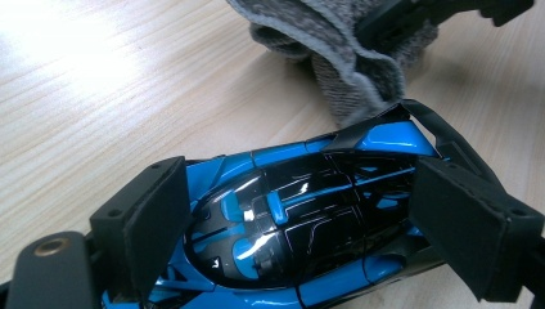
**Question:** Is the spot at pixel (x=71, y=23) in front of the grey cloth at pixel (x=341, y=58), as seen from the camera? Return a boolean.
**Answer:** false

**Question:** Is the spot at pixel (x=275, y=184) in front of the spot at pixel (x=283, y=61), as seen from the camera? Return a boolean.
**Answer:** true

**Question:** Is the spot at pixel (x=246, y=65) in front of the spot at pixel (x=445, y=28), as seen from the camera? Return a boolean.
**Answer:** true

